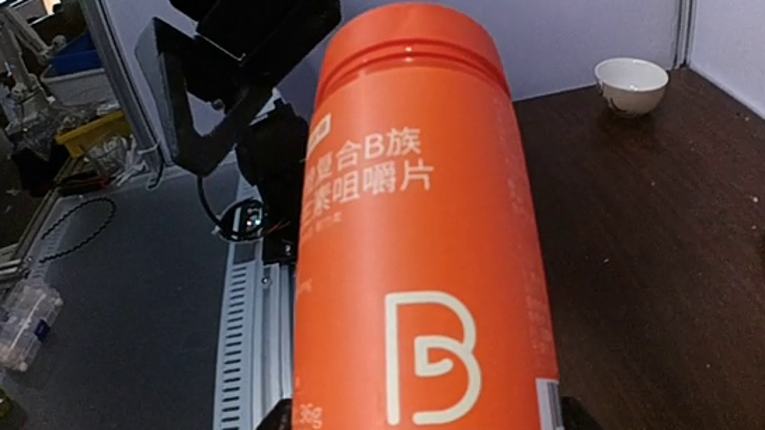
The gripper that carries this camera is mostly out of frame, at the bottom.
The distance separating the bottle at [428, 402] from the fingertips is 0.04 meters.
